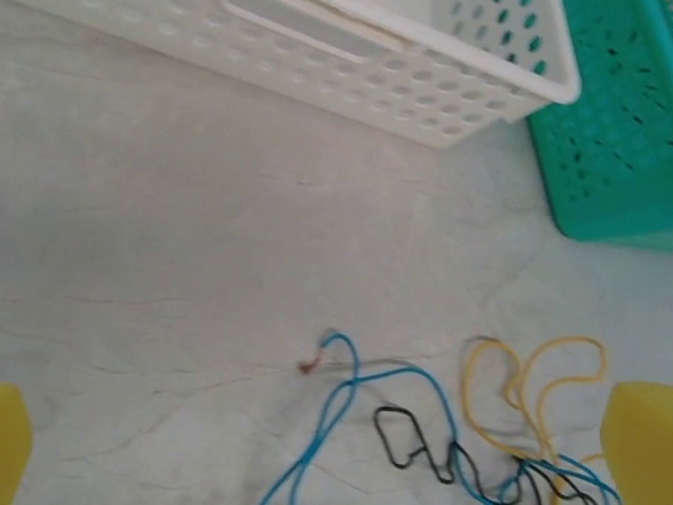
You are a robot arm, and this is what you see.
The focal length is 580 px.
Q: For alignment with the white basket at pixel x=454, y=47, how should the TCP move sideways and vertically in the tool frame? Measure in cm.
A: 5.4 to the right, then 2.8 up
Q: How big is the sideways gap from the hand to the teal plastic basket at pixel x=667, y=154, and which way? Measure in cm.
A: 16.8 to the right
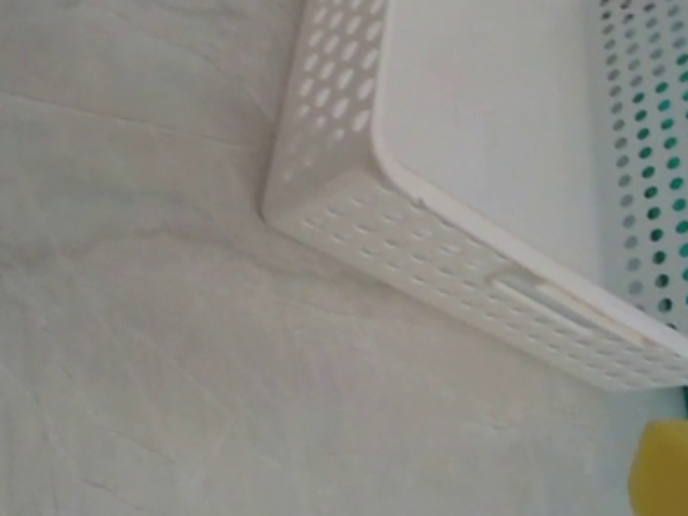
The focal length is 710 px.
Q: How big is the sideways gap from the hand to the white basket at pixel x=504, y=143, and which way? Measure in cm.
A: 13.6 to the right
